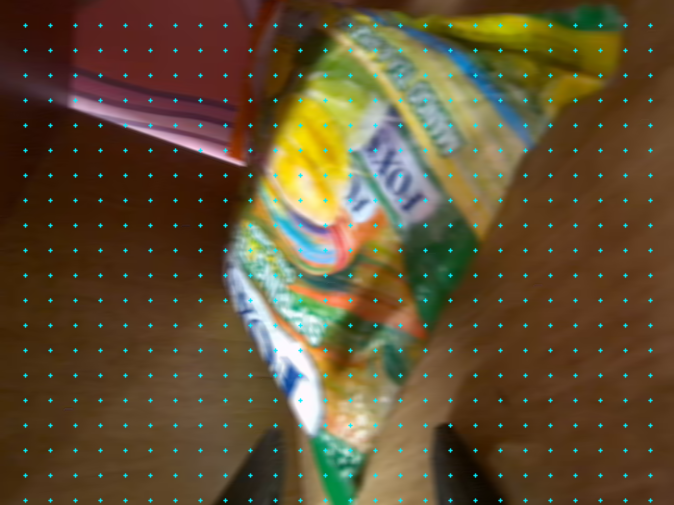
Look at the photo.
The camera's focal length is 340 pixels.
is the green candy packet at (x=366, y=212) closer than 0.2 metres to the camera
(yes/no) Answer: yes
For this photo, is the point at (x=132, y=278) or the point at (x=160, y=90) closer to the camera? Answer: the point at (x=132, y=278)
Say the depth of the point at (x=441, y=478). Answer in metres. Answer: 0.083 metres
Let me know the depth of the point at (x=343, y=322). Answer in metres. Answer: 0.108 metres
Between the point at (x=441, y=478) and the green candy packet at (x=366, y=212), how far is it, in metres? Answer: 0.067 metres
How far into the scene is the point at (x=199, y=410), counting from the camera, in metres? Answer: 0.158 metres
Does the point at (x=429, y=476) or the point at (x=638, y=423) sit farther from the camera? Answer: the point at (x=429, y=476)
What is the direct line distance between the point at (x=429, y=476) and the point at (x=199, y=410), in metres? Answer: 0.107 metres
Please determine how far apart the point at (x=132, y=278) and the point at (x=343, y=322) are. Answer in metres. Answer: 0.131 metres
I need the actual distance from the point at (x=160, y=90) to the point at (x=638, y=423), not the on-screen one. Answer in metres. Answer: 0.292 metres
